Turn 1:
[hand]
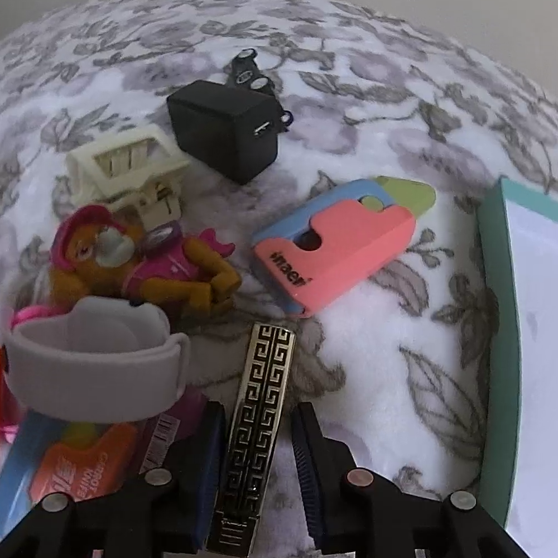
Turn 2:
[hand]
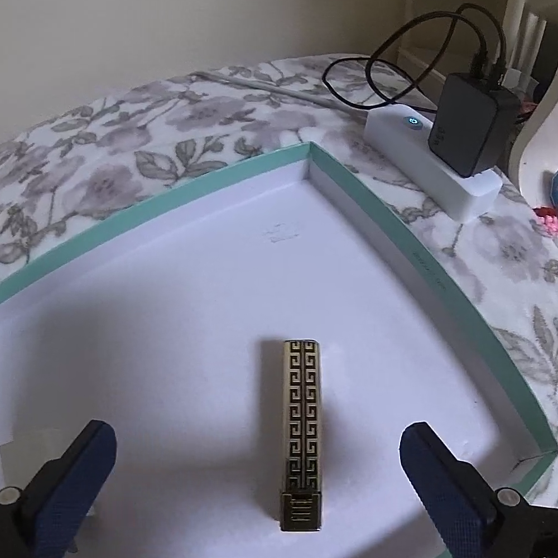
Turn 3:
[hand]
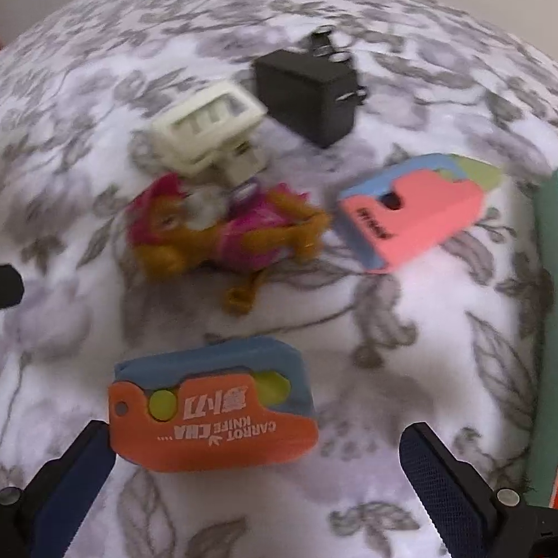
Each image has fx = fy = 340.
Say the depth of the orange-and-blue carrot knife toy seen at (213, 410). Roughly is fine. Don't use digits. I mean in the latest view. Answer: Ten centimetres
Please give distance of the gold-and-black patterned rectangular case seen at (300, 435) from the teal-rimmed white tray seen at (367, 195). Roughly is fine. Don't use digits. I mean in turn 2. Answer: Thirteen centimetres
